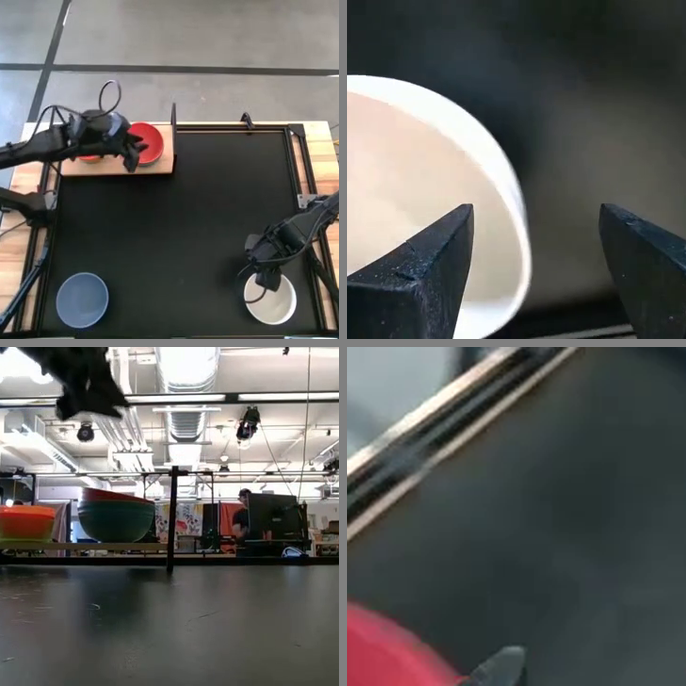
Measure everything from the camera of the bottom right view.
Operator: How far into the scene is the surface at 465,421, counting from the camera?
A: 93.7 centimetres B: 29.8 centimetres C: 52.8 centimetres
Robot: C
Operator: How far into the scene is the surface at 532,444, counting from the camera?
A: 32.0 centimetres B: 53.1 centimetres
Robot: B
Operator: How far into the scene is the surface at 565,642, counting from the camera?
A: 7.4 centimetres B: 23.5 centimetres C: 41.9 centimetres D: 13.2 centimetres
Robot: C
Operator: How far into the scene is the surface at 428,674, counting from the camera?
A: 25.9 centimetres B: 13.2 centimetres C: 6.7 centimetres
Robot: A
